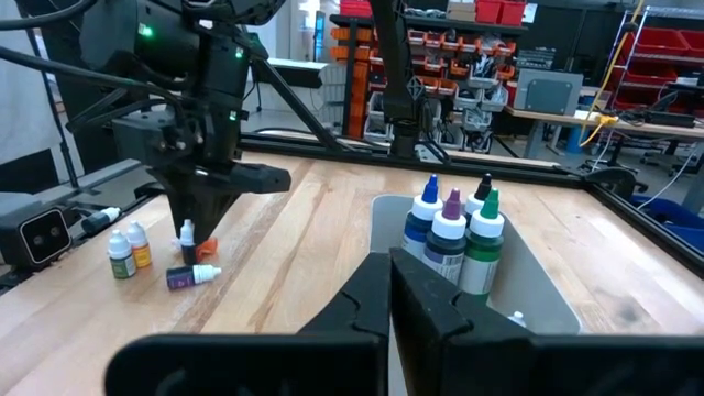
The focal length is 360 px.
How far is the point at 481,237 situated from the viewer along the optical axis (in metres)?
0.295

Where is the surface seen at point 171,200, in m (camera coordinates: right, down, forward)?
(-0.185, 0.001, 0.359)

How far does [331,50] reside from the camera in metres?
2.499

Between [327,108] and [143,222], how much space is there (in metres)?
2.399

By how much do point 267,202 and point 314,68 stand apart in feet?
10.832

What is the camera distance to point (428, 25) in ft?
6.647

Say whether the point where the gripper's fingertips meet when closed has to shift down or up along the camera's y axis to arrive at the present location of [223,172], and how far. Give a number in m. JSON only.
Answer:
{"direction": "up", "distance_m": 0.043}

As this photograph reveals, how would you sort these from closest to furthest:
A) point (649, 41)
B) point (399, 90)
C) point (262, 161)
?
1. point (399, 90)
2. point (262, 161)
3. point (649, 41)

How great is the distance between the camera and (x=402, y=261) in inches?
3.59

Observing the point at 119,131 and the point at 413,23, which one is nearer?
the point at 119,131

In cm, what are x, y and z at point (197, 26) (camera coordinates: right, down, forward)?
(-12.8, -14.1, 28.9)

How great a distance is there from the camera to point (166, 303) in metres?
0.319

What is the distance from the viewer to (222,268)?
37.1 cm

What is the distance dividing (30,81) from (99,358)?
230.7cm

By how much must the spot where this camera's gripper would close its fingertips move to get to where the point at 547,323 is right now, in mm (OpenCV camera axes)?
(135, 75, 157)

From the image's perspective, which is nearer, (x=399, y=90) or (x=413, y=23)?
(x=399, y=90)

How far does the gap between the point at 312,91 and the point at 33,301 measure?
11.547 ft

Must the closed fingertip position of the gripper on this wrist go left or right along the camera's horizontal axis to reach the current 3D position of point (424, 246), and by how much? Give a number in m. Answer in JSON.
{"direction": "right", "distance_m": 0.051}

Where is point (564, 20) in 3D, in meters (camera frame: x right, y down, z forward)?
(2.197, -1.871, 3.677)

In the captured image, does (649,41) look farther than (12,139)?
Yes

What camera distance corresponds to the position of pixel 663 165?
332.7 centimetres

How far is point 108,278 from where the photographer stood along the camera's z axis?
34.1 centimetres

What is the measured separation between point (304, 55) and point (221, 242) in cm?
466.7

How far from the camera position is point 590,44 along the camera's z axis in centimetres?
367.9

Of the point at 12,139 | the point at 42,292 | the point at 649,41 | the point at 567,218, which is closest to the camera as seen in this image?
the point at 42,292

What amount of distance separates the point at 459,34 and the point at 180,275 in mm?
2103

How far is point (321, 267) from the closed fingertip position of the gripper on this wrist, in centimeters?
28.8
